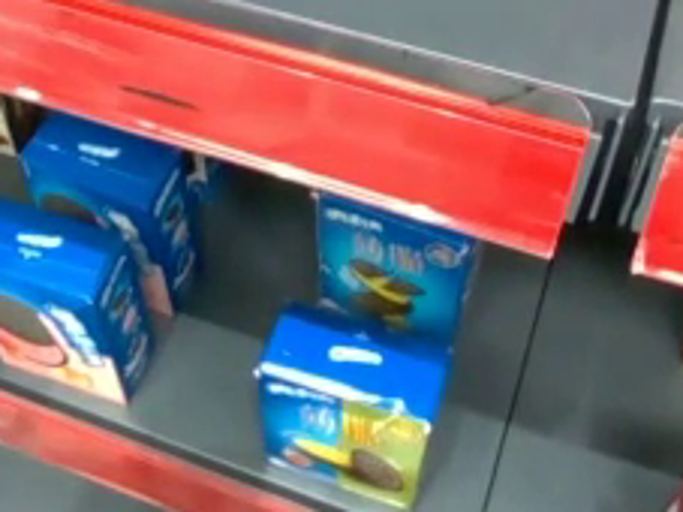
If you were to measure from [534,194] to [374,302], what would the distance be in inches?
13.61

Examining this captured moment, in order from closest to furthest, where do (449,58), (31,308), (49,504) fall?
(449,58) < (31,308) < (49,504)

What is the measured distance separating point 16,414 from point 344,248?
0.775 feet

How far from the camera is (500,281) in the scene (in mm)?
698

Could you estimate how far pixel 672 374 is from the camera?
2.173 feet

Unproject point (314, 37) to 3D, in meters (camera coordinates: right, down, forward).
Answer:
(-0.008, -0.067, 0.298)

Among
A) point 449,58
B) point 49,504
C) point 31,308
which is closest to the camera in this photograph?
point 449,58

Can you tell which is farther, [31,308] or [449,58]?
[31,308]

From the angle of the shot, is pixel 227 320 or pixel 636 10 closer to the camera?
pixel 636 10

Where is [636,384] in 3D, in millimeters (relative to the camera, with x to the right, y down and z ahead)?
(189, 81, 660)

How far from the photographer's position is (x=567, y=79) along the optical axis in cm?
28.2

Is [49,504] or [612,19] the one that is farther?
[49,504]

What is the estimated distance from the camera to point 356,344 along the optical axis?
534 millimetres

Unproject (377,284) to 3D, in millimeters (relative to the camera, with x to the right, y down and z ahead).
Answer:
(21, 16, 612)

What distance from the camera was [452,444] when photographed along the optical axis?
63.9 cm

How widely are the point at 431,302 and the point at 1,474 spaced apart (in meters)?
0.497

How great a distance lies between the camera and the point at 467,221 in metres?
0.297

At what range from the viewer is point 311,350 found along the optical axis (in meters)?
0.531

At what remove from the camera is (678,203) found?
272 millimetres

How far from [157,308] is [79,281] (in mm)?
122

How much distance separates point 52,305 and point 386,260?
7.57 inches

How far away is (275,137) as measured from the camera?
0.302m

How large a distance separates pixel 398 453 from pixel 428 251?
0.367 ft
